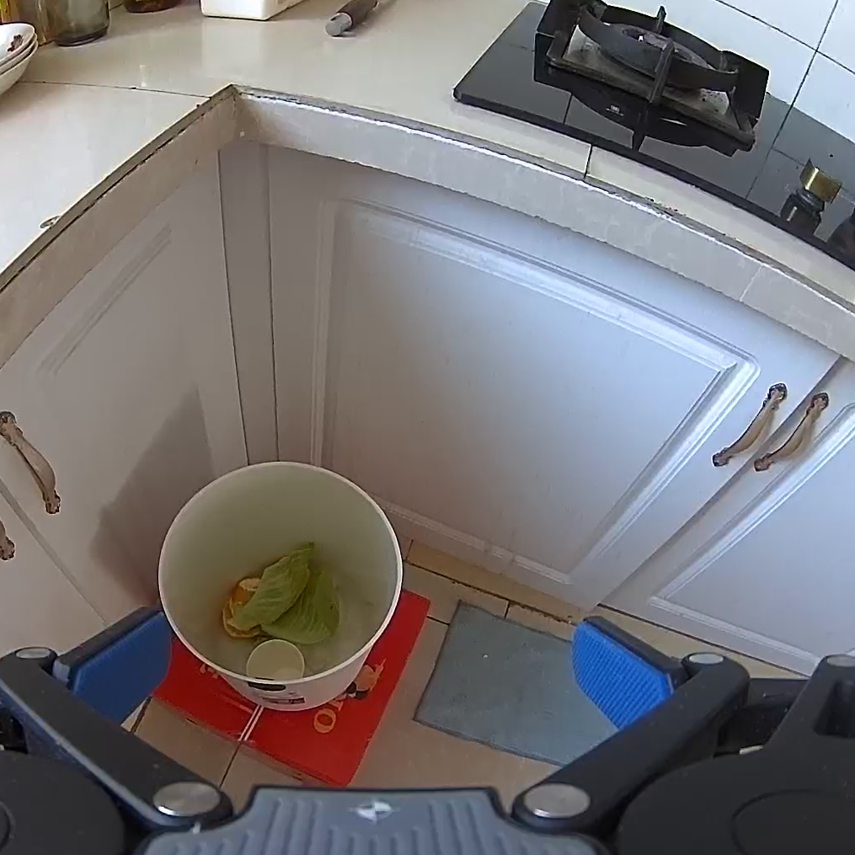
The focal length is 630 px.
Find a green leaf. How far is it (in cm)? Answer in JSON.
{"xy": [285, 577], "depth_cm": 81.1}
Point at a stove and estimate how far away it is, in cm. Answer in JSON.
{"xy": [627, 82], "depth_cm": 50.1}
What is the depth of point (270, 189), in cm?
59.2
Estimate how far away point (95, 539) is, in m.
0.635
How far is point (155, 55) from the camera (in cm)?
48.1
